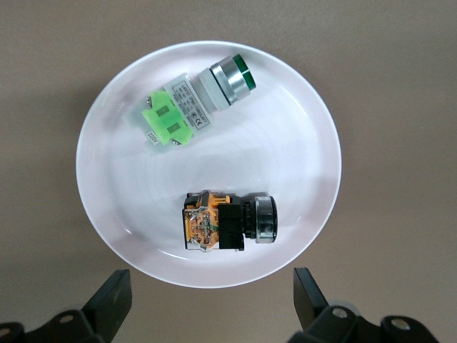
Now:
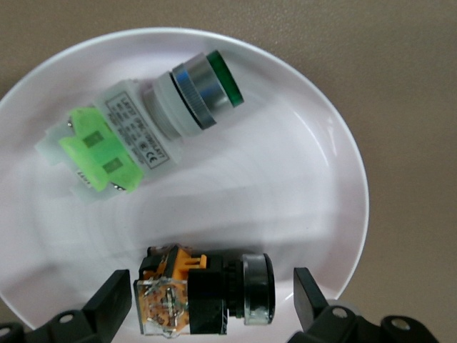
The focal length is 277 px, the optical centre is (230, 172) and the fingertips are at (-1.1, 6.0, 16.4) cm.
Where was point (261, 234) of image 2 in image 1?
[267, 184]
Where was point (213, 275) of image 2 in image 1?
[235, 207]
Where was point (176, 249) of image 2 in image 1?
[207, 193]
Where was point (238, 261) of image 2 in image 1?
[252, 201]
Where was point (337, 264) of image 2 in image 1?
[319, 205]
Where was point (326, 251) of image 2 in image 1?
[312, 196]
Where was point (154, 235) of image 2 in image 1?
[192, 184]
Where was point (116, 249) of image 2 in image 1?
[164, 194]
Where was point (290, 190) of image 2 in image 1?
[287, 151]
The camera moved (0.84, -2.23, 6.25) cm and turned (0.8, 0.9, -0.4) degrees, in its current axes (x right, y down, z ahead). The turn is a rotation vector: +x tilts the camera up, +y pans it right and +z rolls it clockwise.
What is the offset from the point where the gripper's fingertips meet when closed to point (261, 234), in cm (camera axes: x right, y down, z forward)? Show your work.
Same point in image 1: (267, 184)
Lens distortion: small
With the camera's turn undone = (267, 184) rotated by (-0.8, -0.9, 0.4) degrees = (263, 188)
Parallax in y = 188 - 234 = -46 px
Pixels from centre = 188 - 172 = 16 px
Depth = (focal length · move down - pixels from centre · move ahead) / parallax = (277 · (-2.23) - 16 · 6.25) / (-46) = (-617.71 - 100) / (-46) = -717.71 / (-46) = 15.6 cm
Right of the camera = (x - centre x) · depth / focal length = (261 - 230) · 15.6 / 277 = 1.7 cm
Down from the camera = (y - centre y) · depth / focal length = (234 - 172) · 15.6 / 277 = 3.5 cm
Offset = (right, down, depth) - fingertips = (1.7, 3.5, 15.6) - (-1.1, 6.0, 16.4) = (2.8, -2.5, -0.8) cm
If I closed now, would that point be between the fingertips? no
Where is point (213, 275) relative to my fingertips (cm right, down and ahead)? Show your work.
Same point in image 1: (235, 207)
Lens distortion: small
With the camera's turn undone = (235, 207) rotated by (-0.8, -0.9, 0.4) degrees = (230, 211)
Parallax in y = 211 - 275 = -64 px
Pixels from centre = 211 - 172 = 39 px
Depth = (focal length · move down - pixels from centre · move ahead) / parallax = (277 · (-2.23) - 39 · 6.25) / (-64) = (-617.71 - 243.75) / (-64) = -861.46 / (-64) = 13.5 cm
Right of the camera = (x - centre x) · depth / focal length = (213 - 230) · 13.5 / 277 = -0.8 cm
Down from the camera = (y - centre y) · depth / focal length = (275 - 172) · 13.5 / 277 = 5.0 cm
Offset = (right, down, depth) - fingertips = (-0.8, 5.0, 13.5) - (-1.1, 6.0, 16.4) = (0.3, -1.0, -2.9) cm
If I closed now, would that point be between the fingertips? maybe
